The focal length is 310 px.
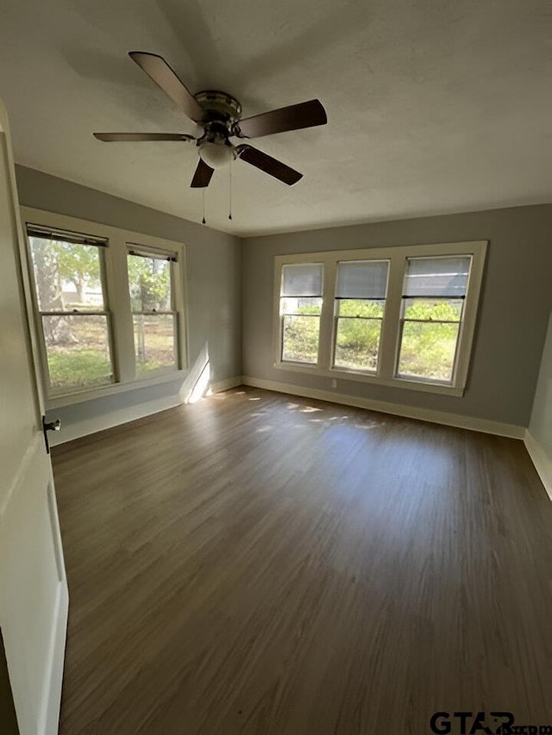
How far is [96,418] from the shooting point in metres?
3.47

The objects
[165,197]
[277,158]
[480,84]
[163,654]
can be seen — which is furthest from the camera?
[165,197]

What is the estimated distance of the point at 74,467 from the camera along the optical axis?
273 centimetres

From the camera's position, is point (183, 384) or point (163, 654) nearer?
point (163, 654)

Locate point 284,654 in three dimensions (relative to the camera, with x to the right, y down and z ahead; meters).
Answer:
(0.04, 1.24, 1.32)

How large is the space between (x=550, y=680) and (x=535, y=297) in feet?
11.1

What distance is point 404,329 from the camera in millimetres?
4145

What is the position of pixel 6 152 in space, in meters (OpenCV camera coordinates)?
(-0.93, -0.74, 1.05)

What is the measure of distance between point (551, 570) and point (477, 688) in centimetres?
98

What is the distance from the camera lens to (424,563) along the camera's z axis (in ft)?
5.92

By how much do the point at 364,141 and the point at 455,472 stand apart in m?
2.85

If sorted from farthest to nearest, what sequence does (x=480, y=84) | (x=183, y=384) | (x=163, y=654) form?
(x=183, y=384) → (x=480, y=84) → (x=163, y=654)

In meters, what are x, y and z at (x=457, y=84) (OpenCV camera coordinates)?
(0.94, -1.46, 1.58)

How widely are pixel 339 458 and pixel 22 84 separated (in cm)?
343

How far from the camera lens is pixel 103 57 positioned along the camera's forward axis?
1.48 metres

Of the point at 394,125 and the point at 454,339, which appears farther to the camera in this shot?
the point at 454,339

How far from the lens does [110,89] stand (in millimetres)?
1700

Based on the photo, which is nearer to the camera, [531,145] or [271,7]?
[271,7]

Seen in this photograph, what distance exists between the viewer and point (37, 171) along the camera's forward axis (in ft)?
9.00

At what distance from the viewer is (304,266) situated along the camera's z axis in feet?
15.7

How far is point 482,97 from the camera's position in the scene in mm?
1670

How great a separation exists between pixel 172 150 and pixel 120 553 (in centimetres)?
279

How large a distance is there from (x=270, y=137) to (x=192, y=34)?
2.73ft
